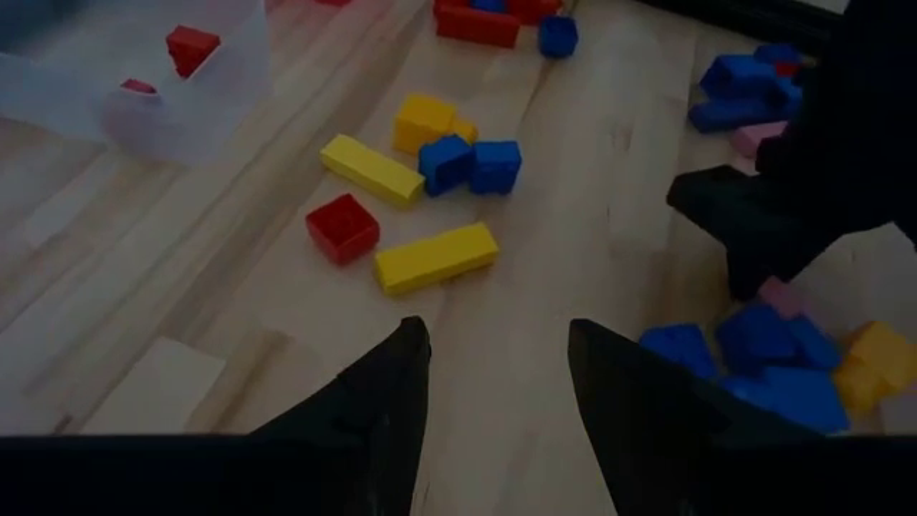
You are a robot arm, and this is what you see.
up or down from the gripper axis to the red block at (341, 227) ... Down.
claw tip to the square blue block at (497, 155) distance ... 22.7 centimetres.
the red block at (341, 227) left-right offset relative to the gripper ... Left 8.3 centimetres.
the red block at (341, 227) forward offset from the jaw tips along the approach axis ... 17.3 centimetres.
